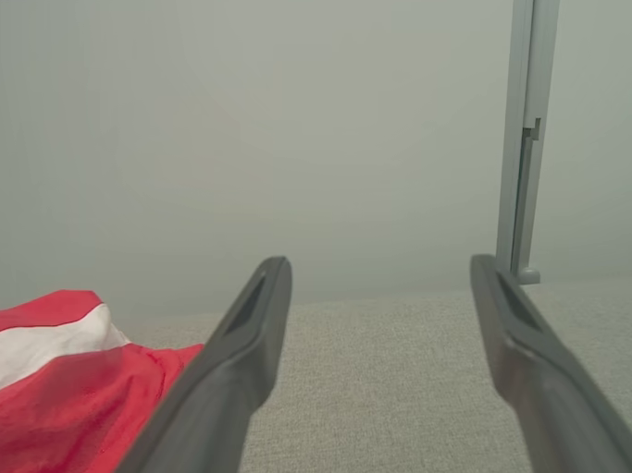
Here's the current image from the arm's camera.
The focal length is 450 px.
| 3D distance between the spot at pixel (521, 146) and the spot at pixel (526, 316) | 27 in |
| d(the spot at pixel (113, 445), the spot at pixel (16, 43)) | 23 in |
| the spot at pixel (521, 146) depth | 27 in |
